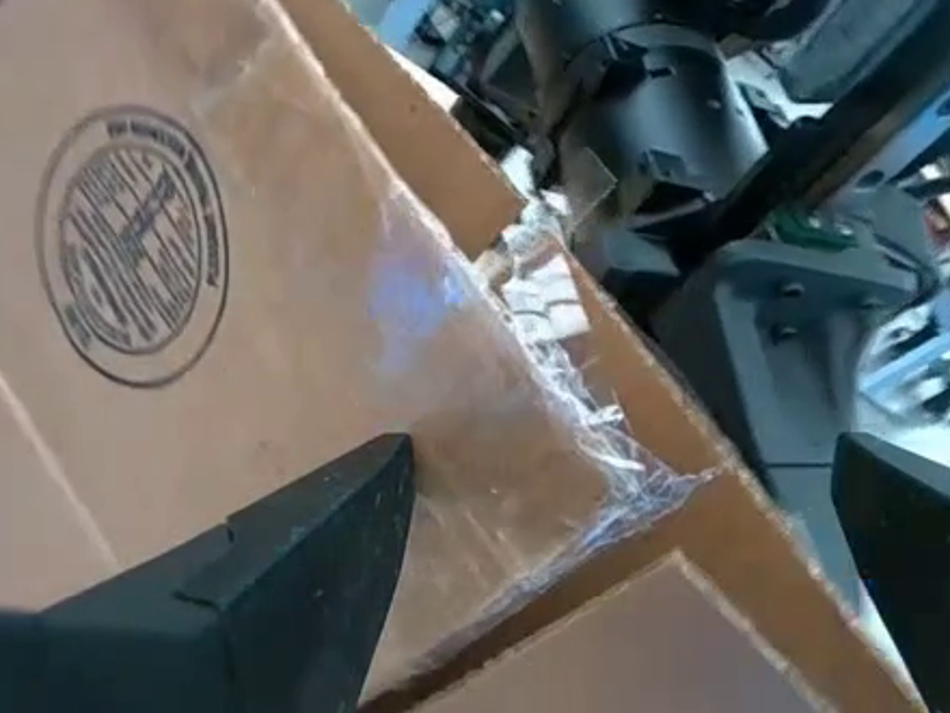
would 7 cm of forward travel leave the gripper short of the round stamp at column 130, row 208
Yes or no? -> no
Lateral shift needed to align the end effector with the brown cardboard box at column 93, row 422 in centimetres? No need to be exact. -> left 10 cm
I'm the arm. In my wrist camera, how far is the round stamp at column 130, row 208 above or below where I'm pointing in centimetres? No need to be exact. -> up 4 cm
